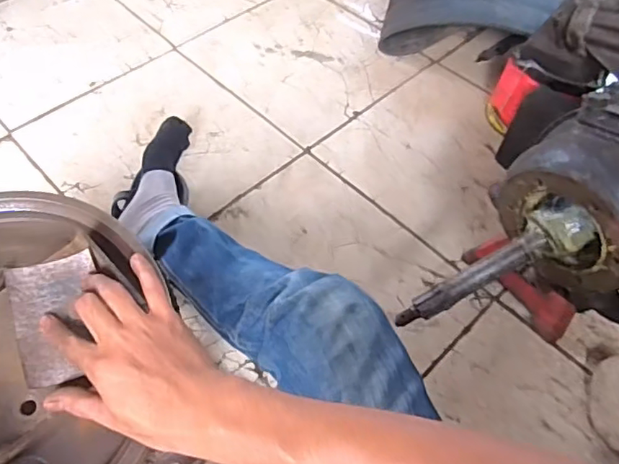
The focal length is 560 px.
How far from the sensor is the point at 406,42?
4.068 ft

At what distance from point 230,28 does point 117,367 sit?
1027mm

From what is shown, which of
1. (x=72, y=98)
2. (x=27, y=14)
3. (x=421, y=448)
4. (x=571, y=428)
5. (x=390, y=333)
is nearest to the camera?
(x=421, y=448)

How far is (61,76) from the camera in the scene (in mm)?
1083

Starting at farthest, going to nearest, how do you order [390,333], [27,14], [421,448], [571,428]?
[27,14] > [571,428] > [390,333] > [421,448]

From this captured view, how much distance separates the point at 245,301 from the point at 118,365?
0.27m

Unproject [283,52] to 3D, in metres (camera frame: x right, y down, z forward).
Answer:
(-0.062, -0.401, 1.216)

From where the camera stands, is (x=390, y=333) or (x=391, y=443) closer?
(x=391, y=443)

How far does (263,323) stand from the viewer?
0.62m

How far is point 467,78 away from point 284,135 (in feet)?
1.43

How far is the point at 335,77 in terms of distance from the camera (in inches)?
46.56

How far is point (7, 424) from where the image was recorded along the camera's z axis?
0.40 m

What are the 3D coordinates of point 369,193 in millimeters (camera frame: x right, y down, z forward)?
(100, -72, 1029)

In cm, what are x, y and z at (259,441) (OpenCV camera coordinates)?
(-3.4, 13.0, 36.1)

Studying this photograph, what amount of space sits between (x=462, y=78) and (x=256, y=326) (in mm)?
841

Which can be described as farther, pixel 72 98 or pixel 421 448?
pixel 72 98

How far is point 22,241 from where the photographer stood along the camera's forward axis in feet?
1.67

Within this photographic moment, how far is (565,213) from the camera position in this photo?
2.062ft

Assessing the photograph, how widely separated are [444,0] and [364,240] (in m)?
0.58

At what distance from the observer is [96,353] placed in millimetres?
387

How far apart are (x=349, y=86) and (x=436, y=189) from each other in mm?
297

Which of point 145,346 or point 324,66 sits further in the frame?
point 324,66

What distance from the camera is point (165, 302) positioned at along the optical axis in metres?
0.41
